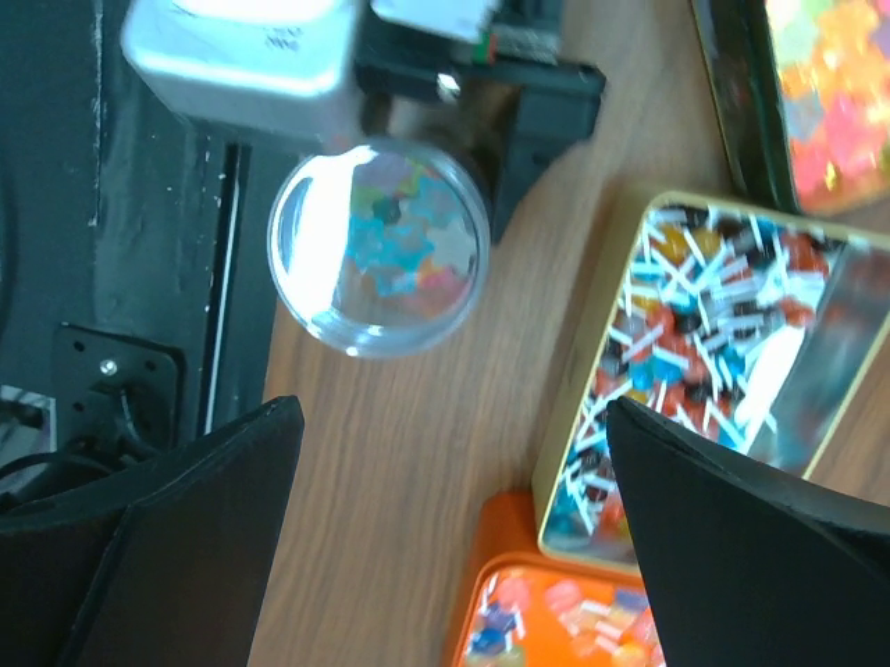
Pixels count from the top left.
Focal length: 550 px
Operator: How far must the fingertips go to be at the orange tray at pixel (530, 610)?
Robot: 10.6 inches, roughly.
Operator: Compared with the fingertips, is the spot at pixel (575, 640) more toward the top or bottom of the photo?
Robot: The spot at pixel (575, 640) is closer to the bottom edge than the fingertips.
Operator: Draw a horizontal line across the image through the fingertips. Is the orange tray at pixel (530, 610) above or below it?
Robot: The orange tray at pixel (530, 610) appears below the fingertips in the image.
